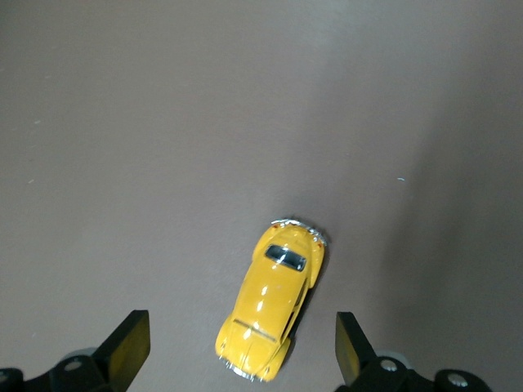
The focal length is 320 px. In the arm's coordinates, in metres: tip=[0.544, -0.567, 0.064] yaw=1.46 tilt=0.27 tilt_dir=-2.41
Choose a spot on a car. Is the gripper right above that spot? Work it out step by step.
Car: pixel (253, 340)
Going straight down, the gripper lands at: (256, 305)
Error right in the image: about -0.003 m
Error up in the image: about -0.021 m
Image right, in the arm's axes = (cos(yaw), sin(yaw)) = (cos(1.46), sin(1.46)) = (0.111, 0.994)
Image up, in the arm's axes = (-sin(yaw), cos(yaw)) = (-0.994, 0.111)
Move = error right * image right + error up * image up = -0.003 * (0.111, 0.994) + (-0.021) * (-0.994, 0.111) = (0.021, -0.005) m
New position = tip + move = (0.544, -0.567) + (0.021, -0.005) = (0.565, -0.572) m
Distance to move = sqrt(0.021^2 + (-0.005)^2) = 0.022 m
Lined up (within 0.02 m)? 0.022 >= 0.02, so no
